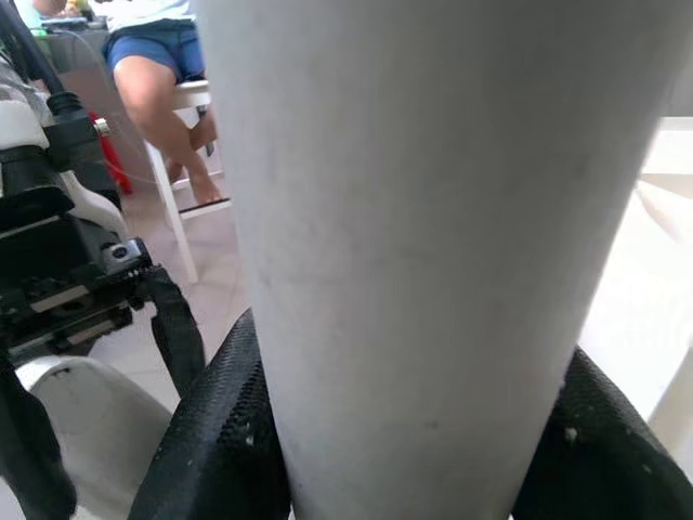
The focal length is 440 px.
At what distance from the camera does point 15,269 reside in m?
0.150

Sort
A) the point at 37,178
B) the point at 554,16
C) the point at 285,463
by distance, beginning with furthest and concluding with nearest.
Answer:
the point at 37,178
the point at 285,463
the point at 554,16

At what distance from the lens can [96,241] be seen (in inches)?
6.60

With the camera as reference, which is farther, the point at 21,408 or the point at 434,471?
the point at 21,408

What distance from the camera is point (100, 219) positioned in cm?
17.1

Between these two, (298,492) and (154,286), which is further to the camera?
(154,286)

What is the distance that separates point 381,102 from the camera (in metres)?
0.041

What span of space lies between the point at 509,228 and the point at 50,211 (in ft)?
0.531

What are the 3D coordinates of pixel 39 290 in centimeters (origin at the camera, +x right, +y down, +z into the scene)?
(-10.9, 1.3, 15.5)

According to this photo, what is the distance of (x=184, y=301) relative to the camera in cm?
18.3

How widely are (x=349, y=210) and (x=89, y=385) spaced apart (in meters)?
0.234

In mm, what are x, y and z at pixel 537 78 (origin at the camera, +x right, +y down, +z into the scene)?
(17, -16, 40)

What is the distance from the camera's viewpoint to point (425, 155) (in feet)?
0.141

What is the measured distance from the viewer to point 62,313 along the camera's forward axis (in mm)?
170

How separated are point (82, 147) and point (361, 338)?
0.155 m

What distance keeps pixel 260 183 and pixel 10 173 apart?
0.137 metres

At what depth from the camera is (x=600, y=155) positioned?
0.148ft

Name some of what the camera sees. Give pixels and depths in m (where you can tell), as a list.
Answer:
- leg [433,217]: 0.046 m
- person [161,65]
